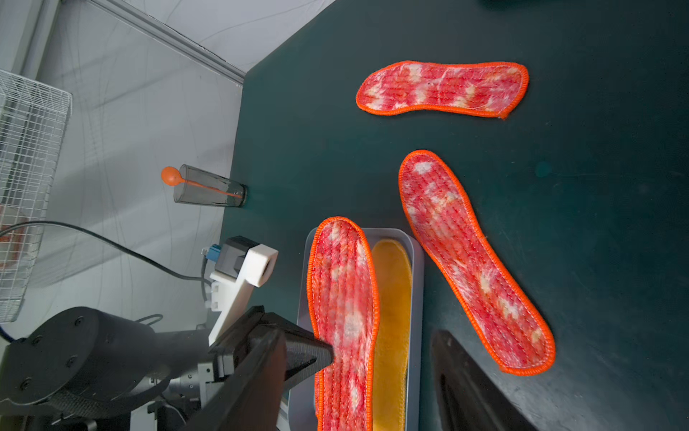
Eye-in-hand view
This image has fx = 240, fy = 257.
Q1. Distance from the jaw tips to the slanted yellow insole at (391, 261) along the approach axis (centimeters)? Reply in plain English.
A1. Roughly 18 cm.

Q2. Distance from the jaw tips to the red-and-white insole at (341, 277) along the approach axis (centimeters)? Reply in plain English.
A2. Roughly 13 cm.

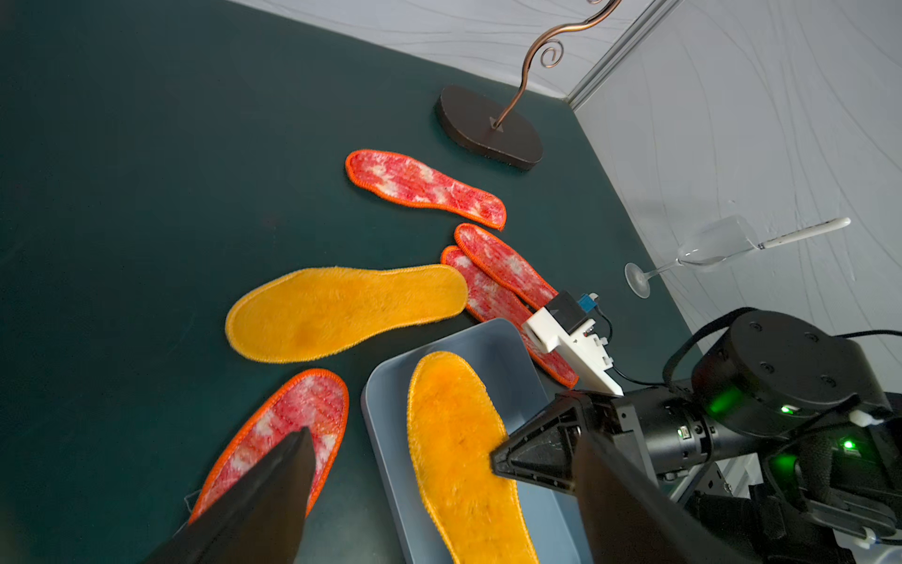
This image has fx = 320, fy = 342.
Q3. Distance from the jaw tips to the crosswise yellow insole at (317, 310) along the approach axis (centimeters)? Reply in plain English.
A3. Roughly 18 cm.

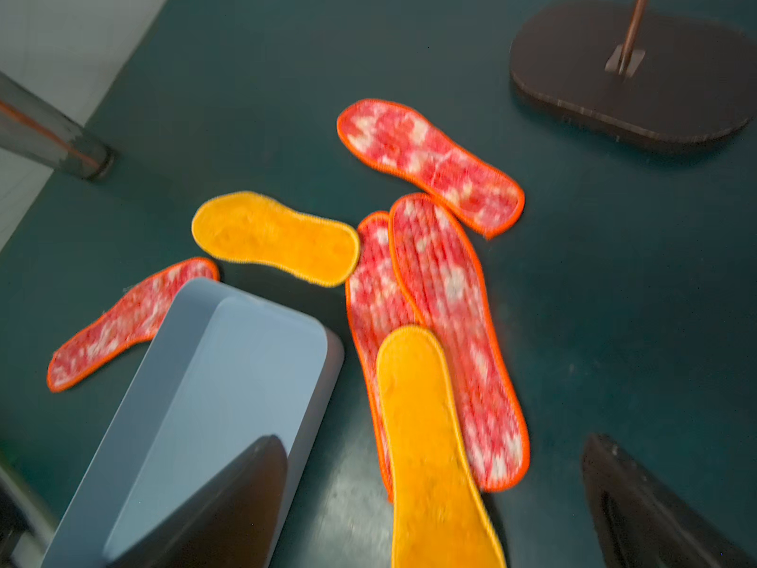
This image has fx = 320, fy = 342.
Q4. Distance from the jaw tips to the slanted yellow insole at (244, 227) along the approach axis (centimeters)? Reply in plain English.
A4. Roughly 29 cm.

